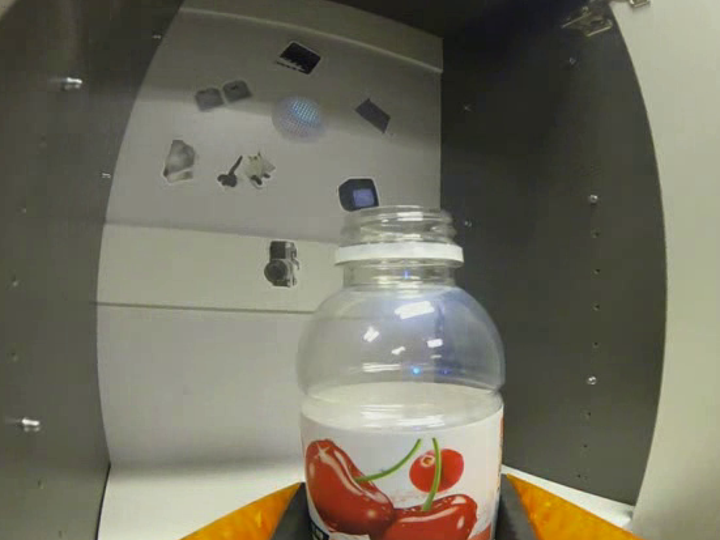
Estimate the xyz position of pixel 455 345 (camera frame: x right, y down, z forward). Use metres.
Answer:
(0.025, 0.022, 0.105)

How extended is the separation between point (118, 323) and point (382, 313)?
11.82 inches

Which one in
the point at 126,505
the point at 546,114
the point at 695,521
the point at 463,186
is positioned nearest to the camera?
the point at 695,521

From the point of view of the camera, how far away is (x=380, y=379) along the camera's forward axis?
103 millimetres

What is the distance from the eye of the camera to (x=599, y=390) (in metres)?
0.26

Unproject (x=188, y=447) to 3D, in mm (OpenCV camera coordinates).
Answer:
(-162, 181, 329)

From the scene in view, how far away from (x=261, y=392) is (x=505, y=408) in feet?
0.74

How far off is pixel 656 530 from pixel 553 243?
0.27m

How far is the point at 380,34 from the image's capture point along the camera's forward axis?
481 mm

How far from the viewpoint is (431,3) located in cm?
43.0

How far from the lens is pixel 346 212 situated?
42.3 centimetres

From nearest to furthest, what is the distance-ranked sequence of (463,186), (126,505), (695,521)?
(695,521) < (126,505) < (463,186)

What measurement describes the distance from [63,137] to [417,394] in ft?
0.73

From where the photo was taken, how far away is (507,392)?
1.126ft

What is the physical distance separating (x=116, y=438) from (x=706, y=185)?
0.51 meters

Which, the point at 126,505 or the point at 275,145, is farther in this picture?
the point at 275,145

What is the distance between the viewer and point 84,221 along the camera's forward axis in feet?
0.82

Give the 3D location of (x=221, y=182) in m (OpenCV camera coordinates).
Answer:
(-0.132, -0.095, 0.375)

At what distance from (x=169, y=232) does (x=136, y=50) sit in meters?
0.19

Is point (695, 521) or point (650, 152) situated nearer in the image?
point (695, 521)

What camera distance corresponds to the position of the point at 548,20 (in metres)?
0.33

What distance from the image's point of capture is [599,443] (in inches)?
9.82

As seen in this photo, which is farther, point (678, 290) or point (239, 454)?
point (239, 454)
